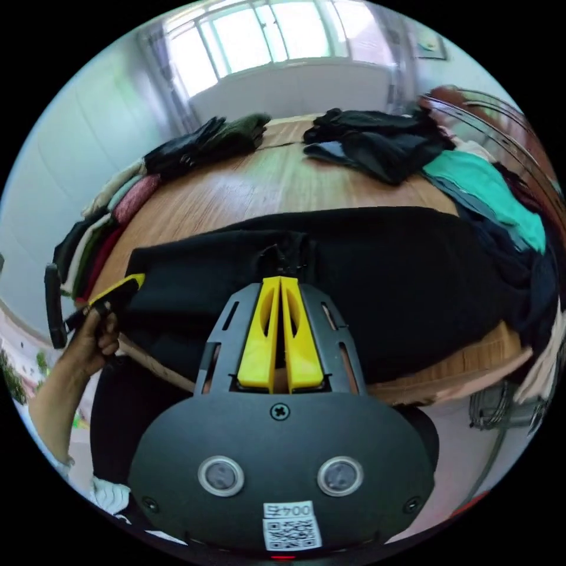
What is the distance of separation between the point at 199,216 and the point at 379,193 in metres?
0.48

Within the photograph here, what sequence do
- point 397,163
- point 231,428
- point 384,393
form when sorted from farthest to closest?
point 397,163
point 384,393
point 231,428

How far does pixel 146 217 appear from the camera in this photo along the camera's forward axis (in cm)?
54.7

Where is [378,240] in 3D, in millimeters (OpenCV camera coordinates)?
(149, -73, 227)

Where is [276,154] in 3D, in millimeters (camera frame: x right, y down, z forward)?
(-27, -525, 528)

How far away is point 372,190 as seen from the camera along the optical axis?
0.34m

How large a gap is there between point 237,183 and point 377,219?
436 millimetres

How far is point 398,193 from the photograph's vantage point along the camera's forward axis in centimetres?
31.7

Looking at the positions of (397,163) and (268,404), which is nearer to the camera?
(268,404)

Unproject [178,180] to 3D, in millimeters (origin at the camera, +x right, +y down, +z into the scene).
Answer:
(-553, -562, 659)

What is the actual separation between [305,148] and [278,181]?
0.676ft

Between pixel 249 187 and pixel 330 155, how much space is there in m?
0.28

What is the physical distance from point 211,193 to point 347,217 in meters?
0.45

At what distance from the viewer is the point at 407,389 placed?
0.484 feet

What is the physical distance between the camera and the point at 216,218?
1.245 feet

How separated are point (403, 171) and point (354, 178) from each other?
6.32 inches

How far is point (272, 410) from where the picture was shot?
0.149 feet

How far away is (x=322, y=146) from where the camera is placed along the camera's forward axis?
1.344 ft

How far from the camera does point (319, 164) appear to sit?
0.43 meters

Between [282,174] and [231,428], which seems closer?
[231,428]

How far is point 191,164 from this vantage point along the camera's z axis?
0.65 m

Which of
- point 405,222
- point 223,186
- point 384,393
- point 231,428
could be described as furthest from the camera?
point 223,186

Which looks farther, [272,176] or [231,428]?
[272,176]
